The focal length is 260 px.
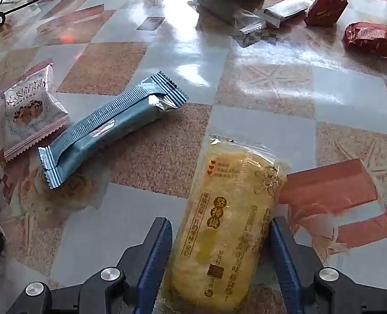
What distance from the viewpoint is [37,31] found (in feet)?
0.83

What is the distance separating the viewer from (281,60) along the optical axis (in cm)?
18.0

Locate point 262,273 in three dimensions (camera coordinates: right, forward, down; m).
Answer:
(0.031, 0.111, 0.055)

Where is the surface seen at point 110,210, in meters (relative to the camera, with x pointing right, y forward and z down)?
(-0.045, 0.134, 0.028)

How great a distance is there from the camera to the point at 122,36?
0.706ft

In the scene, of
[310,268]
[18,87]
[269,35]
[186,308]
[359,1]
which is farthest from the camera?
[359,1]

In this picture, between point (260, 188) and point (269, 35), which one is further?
point (269, 35)

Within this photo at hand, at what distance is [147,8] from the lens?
0.785ft

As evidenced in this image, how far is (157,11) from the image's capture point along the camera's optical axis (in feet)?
0.77

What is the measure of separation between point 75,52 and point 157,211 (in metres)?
0.17

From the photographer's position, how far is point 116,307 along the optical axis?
2.63 inches

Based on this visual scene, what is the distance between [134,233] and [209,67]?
12.4 centimetres

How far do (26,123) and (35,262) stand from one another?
0.310ft

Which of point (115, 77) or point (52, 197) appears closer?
point (52, 197)

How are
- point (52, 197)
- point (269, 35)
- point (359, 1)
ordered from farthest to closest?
1. point (359, 1)
2. point (269, 35)
3. point (52, 197)

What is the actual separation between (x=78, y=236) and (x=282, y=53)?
188 mm

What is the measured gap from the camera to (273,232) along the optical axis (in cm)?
10.6

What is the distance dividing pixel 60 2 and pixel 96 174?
30.6 centimetres

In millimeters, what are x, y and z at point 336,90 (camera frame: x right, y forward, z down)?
(100, 162, -48)

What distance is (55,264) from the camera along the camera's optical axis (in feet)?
0.40

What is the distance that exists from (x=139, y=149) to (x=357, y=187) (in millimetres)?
127

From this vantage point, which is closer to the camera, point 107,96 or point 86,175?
point 86,175

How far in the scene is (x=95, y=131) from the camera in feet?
0.47
